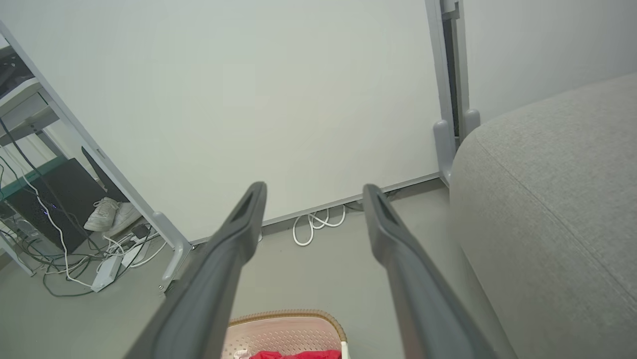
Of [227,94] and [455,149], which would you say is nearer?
[227,94]

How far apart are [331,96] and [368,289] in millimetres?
489

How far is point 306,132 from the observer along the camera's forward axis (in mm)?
671

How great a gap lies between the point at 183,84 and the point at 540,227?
732 mm

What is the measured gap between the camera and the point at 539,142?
0.287 metres

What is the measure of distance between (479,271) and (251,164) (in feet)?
1.981

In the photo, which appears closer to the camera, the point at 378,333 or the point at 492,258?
the point at 492,258

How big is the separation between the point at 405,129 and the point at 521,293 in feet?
1.573

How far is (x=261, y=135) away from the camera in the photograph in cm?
67.7

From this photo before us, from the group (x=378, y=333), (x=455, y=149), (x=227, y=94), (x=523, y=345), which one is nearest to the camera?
(x=523, y=345)

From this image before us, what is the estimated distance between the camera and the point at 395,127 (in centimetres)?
65.9

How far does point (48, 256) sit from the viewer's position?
1.297 metres

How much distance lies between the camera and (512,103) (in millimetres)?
619

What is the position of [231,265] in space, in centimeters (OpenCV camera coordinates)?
(-2.5, 2.6, 7.2)

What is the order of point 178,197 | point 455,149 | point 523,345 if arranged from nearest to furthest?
1. point 523,345
2. point 455,149
3. point 178,197

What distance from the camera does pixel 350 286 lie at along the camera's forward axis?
621mm

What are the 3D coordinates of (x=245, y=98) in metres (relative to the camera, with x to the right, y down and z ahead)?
(-0.181, -0.205, 0.624)

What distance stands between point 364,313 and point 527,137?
469 mm

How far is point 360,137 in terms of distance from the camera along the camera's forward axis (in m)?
0.675

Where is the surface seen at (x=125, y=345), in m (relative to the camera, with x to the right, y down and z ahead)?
(-0.575, 0.506, 0.702)

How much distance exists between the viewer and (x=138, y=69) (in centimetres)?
59.2

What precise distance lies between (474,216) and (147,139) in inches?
32.04

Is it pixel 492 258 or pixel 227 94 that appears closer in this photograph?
pixel 492 258
